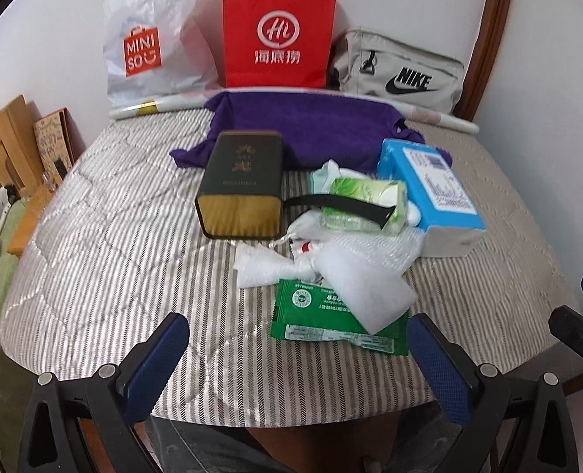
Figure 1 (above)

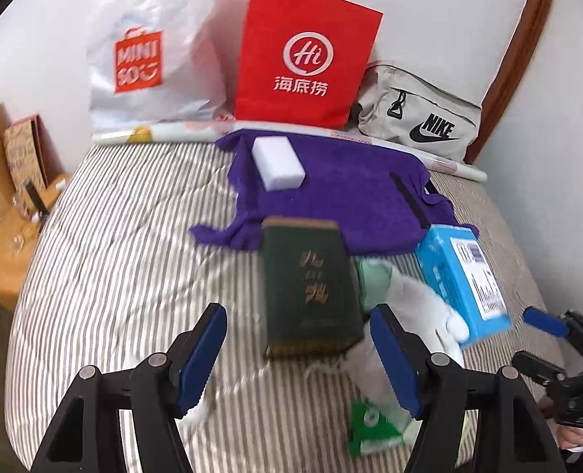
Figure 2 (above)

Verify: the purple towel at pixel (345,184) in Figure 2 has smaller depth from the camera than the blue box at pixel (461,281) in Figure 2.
no
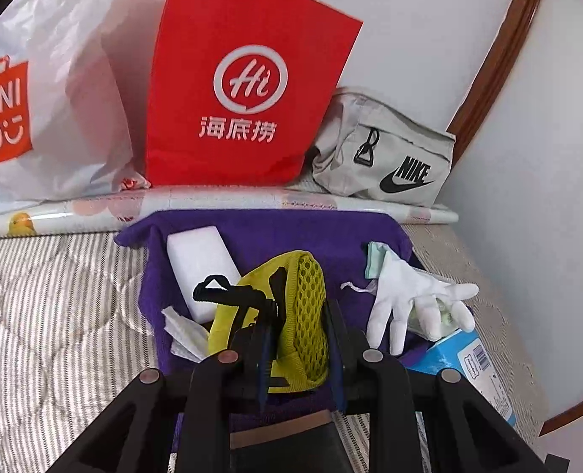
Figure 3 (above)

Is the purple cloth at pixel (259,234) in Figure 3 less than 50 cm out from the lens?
yes
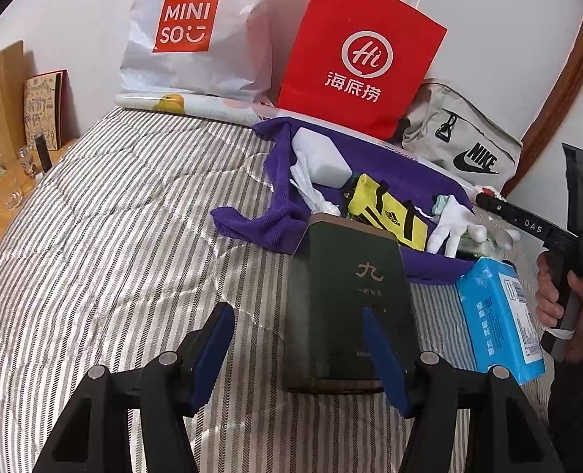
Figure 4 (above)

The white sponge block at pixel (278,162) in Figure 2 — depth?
34.1 cm
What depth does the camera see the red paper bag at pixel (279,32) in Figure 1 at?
40.9 cm
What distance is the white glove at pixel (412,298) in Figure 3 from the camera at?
25.5 cm
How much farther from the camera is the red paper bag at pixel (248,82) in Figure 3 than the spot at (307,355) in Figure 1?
5.4 cm
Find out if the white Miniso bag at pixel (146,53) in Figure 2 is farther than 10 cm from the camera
yes
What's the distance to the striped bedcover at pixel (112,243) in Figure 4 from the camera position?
18.8 cm
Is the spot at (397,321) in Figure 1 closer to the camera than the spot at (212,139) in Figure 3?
yes
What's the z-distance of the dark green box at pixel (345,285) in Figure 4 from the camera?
15.5 cm
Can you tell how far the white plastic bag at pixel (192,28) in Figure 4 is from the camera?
24.2 cm
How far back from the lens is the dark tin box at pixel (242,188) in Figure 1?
22.3 cm
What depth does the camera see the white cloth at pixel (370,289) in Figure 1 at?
18.7 cm
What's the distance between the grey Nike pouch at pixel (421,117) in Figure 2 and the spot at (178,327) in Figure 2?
55.7 cm
